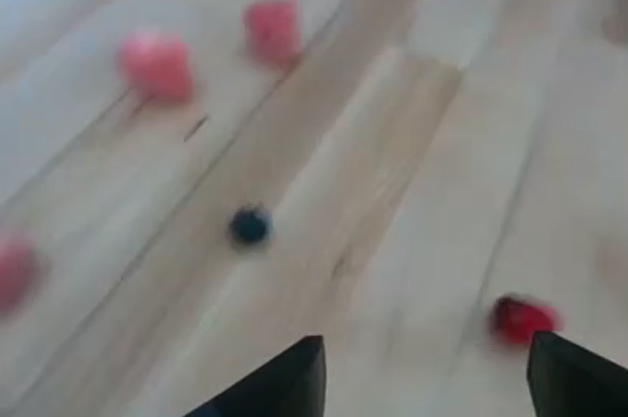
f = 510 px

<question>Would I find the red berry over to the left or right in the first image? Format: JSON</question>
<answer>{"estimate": "right"}</answer>
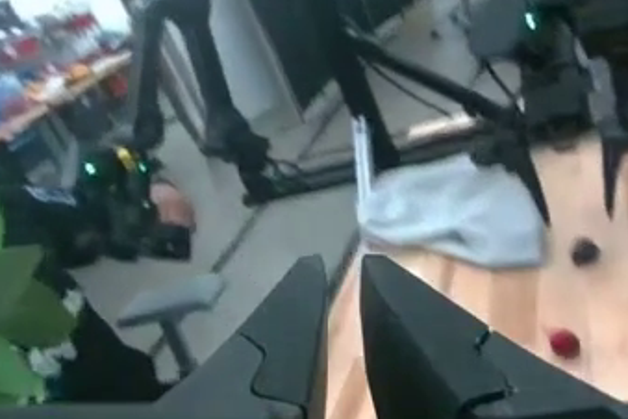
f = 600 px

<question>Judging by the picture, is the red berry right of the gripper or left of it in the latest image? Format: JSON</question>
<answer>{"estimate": "right"}</answer>
